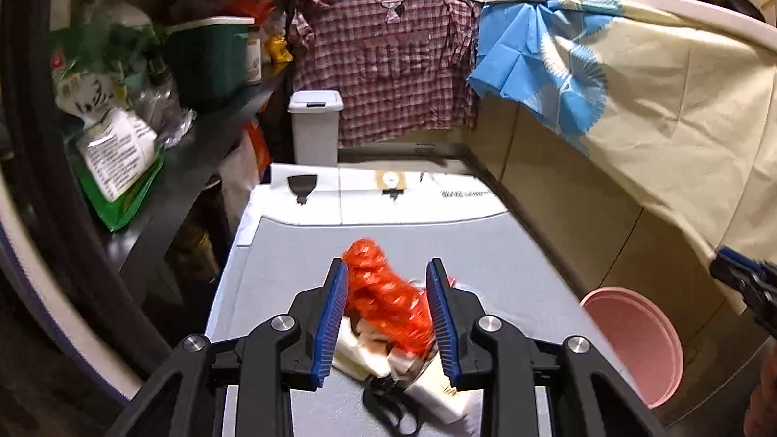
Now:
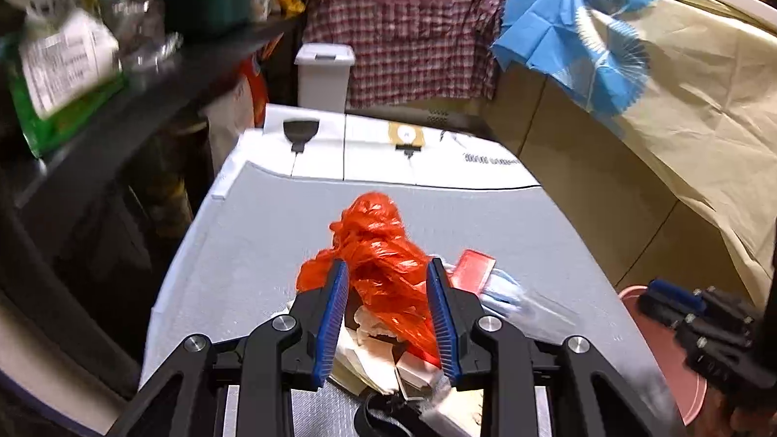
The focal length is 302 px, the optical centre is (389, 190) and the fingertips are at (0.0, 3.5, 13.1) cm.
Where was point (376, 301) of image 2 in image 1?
[370, 313]
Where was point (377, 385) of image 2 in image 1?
[375, 371]
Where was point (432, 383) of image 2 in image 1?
[414, 368]
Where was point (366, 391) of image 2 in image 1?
[368, 377]
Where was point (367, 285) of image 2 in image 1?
[363, 303]
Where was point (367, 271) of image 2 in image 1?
[362, 294]
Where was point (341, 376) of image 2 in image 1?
[348, 367]
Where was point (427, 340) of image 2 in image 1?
[405, 337]
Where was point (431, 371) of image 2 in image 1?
[411, 358]
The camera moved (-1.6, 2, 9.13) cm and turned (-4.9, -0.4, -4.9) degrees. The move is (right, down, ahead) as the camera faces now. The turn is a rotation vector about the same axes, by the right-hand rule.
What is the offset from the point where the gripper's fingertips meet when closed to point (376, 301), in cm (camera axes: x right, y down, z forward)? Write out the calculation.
Match in image 1: (370, 313)
Lens distortion: too large to triangulate
Depth by eye ≈ 18.0 cm
Right of the camera ≈ -0.8 cm
Down from the camera ≈ 6.9 cm
From the fingertips = (right, down, depth) - fingertips = (-0.8, 6.9, 18.0) - (0.0, 3.5, 13.1) = (-0.8, 3.4, 4.9) cm
If I closed now, would that point be between the fingertips? no
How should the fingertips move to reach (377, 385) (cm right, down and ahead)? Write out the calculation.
Match in image 1: (375, 371)
Lens distortion: noticeable, but triangulation still works here
Corrected for the turn = (375, 371) rotated by (4.9, 0.4, 4.9) degrees = (364, 336)
Shift in y = 336 - 385 = -49 px
Pixels from centre = 336 - 190 = 146 px
Depth = (focal length * move down - pixels from centre * move ahead) / shift = (302 * 2 - 146 * 9.13) / (-49) = (604 - 1332.98) / (-49) = -728.98 / (-49) = 14.9 cm
Right of the camera ≈ -0.7 cm
Down from the camera ≈ 11.3 cm
From the fingertips = (right, down, depth) - fingertips = (-0.7, 11.3, 14.9) - (0.0, 3.5, 13.1) = (-0.7, 7.8, 1.8) cm
If I closed now, would that point be between the fingertips? no
